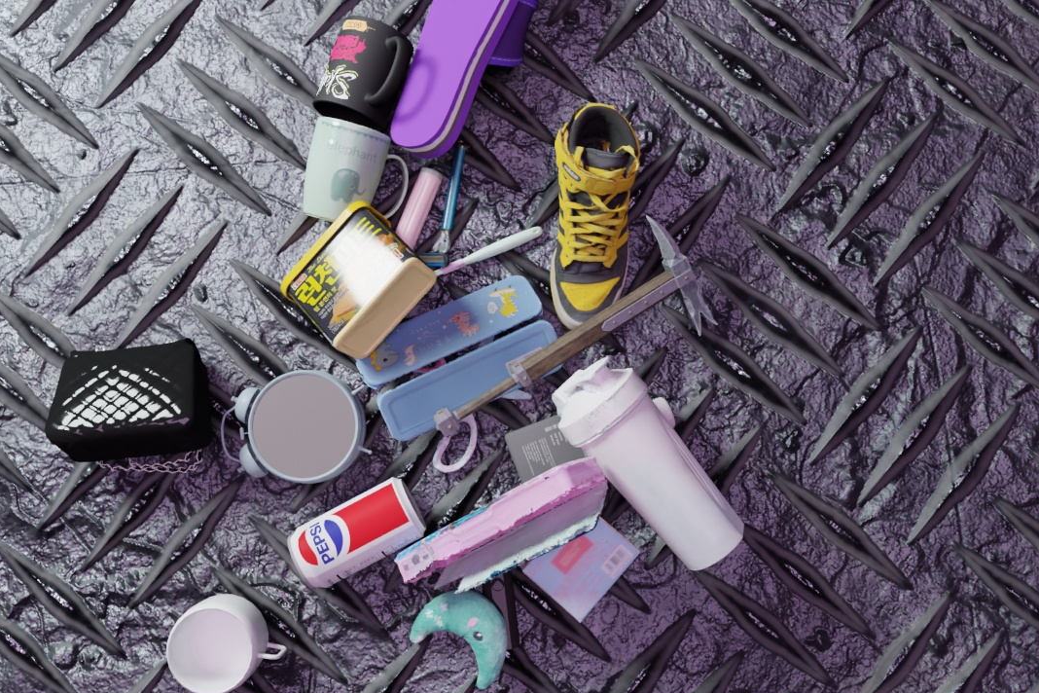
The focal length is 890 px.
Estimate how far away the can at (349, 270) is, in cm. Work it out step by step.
Opposite edges: (398, 237), (316, 327)
Physical size across the line of sight ≈ 12.7 cm
Apparent size = sqrt((398 - 316)^2 + (327 - 237)^2) = 122 px
Depth = focal length * physical size / apparent size = 890 * 12.7 / 122 = 92.6 cm
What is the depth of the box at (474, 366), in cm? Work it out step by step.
Opposite edges: (376, 400), (541, 306)
Physical size across the line of sight ≈ 20.2 cm
Apparent size = sqrt((541 - 376)^2 + (400 - 306)^2) = 190 px
Depth = focal length * physical size / apparent size = 890 * 20.2 / 190 = 94.6 cm
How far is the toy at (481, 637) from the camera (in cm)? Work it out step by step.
Opposite edges: (421, 609), (502, 666)
Physical size across the line of sight ≈ 10.4 cm
Apparent size = sqrt((502 - 421)^2 + (666 - 609)^2) = 99 px
Depth = focal length * physical size / apparent size = 890 * 10.4 / 99 = 93.5 cm
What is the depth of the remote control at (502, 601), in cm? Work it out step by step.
Opposite edges: (487, 581), (519, 647)
Physical size across the line of sight ≈ 7.9 cm
Apparent size = sqrt((519 - 487)^2 + (647 - 581)^2) = 73 px
Depth = focal length * physical size / apparent size = 890 * 7.9 / 73 = 96.3 cm
